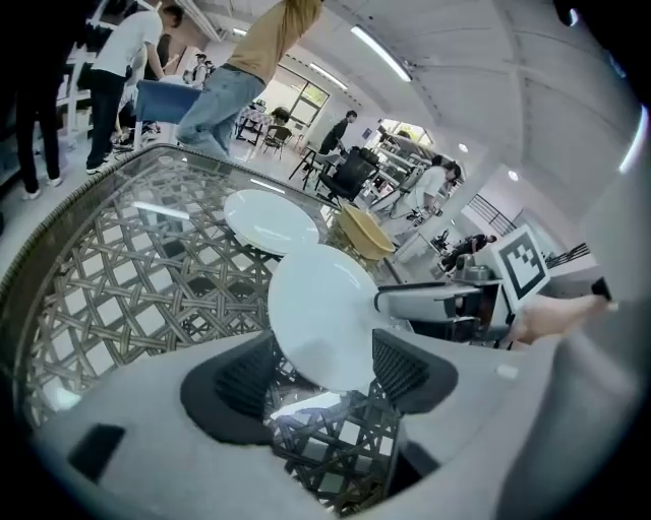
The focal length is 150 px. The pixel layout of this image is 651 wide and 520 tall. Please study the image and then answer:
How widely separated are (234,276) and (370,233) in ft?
1.25

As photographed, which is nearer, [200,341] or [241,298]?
[200,341]

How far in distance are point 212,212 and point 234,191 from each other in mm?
91

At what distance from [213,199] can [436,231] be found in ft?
10.20

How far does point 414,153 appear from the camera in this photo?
100.15 inches

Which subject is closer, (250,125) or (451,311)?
(451,311)

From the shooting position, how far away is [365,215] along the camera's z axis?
450mm

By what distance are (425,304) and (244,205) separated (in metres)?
0.27

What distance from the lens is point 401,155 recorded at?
2.67 m

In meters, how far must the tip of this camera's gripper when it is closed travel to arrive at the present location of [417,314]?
0.08

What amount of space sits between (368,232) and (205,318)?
0.43 metres

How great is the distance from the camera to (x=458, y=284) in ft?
0.42

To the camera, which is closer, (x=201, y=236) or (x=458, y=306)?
(x=458, y=306)

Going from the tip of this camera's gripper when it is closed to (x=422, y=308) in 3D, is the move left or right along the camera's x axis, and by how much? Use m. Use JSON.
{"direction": "right", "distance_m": 0.083}

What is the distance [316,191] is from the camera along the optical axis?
2688 mm

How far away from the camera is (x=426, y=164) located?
2.21 meters

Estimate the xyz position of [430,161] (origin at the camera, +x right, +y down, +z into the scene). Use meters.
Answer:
(1.869, -1.690, 2.149)

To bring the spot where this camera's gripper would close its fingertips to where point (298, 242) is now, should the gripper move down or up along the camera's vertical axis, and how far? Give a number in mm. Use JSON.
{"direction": "up", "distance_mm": 76}

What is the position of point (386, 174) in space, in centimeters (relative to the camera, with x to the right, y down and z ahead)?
(126.1, -172.7, 284.7)

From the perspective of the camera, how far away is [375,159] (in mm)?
2106

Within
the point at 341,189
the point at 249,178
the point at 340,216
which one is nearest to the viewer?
the point at 249,178

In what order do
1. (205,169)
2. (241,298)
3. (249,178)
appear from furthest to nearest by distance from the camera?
(249,178) > (205,169) > (241,298)

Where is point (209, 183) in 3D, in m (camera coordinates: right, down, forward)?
(-0.220, -0.140, 0.233)

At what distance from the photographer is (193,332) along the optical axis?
0.10 m

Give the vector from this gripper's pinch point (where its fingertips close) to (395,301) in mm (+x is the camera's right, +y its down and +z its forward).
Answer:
(62, -9, 33)

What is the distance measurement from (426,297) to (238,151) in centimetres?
331.6

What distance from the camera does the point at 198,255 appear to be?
5.75 inches
